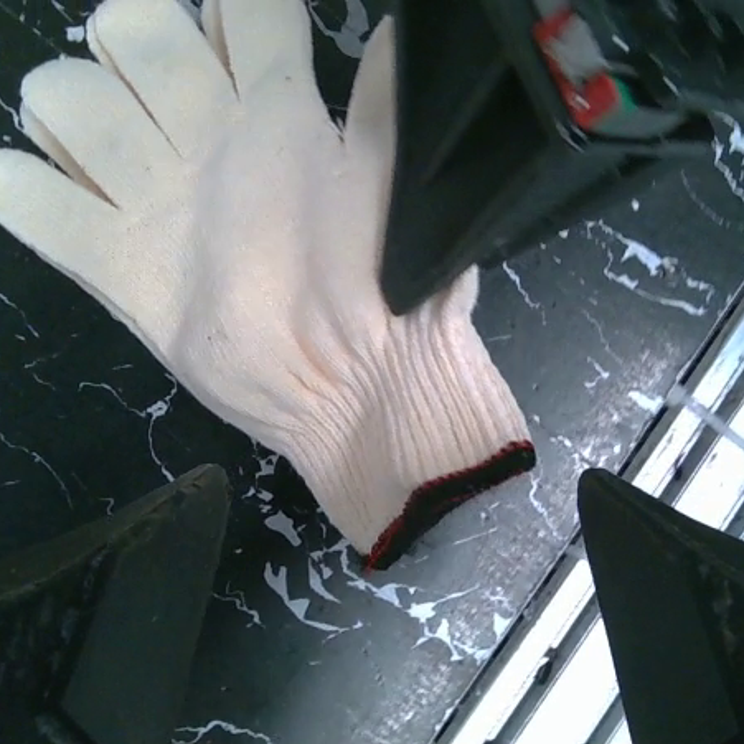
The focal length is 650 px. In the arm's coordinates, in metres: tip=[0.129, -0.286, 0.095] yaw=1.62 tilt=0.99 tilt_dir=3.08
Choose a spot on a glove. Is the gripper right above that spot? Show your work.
Glove: pixel (213, 210)
Spot straight below the gripper: (381, 480)
Error right in the image ≈ -0.055 m
Error up in the image ≈ 0.089 m
Image right, in the arm's axes = (cos(yaw), sin(yaw)) = (cos(1.62), sin(1.62)) = (-0.049, 0.999)
Image up, in the arm's axes = (-sin(yaw), cos(yaw)) = (-0.999, -0.049)
Move = error right · image right + error up · image up = -0.055 · (-0.049, 0.999) + 0.089 · (-0.999, -0.049) = (-0.086, -0.059) m
New position = tip + move = (0.129, -0.286) + (-0.086, -0.059) = (0.043, -0.345) m
Length of the move = √((-0.086)² + (-0.059)²) = 0.104 m
Lined up (within 0.02 m)? 0.104 ≥ 0.02, so no
